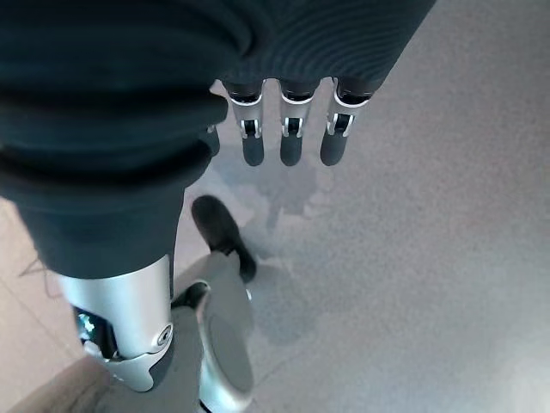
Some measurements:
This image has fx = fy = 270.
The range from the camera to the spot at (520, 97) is 49 centimetres.
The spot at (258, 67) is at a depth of 8 centimetres.
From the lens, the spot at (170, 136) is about 6 centimetres away.
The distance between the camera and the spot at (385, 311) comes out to 53 centimetres.
